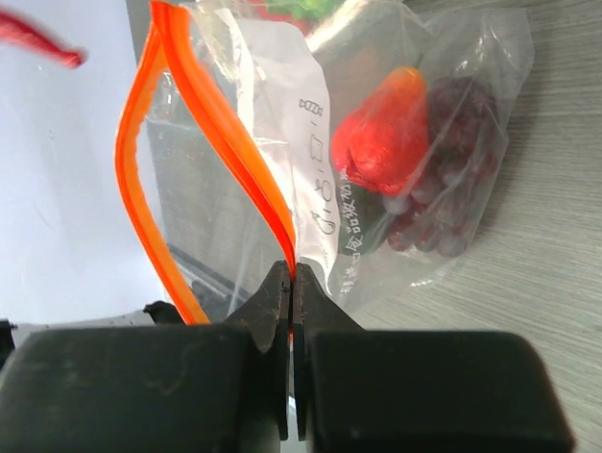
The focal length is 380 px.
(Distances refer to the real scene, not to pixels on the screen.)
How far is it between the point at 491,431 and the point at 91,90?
0.906 m

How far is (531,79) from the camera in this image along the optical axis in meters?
0.248

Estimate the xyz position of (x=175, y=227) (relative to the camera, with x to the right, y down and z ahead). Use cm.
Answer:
(-27.8, 0.2, 82.9)

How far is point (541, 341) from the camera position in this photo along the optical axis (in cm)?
28.5

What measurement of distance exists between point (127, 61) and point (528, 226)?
0.822 metres

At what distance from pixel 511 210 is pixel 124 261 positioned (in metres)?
0.854

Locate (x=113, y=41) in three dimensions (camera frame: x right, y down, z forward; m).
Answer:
(-0.386, -0.380, 0.764)

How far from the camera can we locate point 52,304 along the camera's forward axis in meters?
0.819

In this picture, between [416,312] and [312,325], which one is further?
[416,312]

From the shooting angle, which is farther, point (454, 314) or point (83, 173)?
point (83, 173)

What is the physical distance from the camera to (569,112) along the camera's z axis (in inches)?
9.30

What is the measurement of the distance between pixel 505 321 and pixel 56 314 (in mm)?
891

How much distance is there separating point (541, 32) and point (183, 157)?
23.45 inches

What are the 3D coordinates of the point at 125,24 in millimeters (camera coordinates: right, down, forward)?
(-363, -416, 765)

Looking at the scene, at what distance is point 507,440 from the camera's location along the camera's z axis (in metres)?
0.030

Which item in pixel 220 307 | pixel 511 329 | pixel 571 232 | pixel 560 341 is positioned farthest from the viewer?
pixel 220 307

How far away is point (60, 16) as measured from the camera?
0.701 m

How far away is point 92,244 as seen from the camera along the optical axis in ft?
2.761

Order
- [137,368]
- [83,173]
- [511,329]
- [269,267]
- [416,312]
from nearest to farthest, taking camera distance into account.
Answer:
[137,368], [511,329], [416,312], [269,267], [83,173]

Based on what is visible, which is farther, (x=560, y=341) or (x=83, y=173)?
(x=83, y=173)

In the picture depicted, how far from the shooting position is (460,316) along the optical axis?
33.4 cm

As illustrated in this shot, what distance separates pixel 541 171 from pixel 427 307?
0.160 m

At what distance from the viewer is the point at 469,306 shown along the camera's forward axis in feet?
1.064
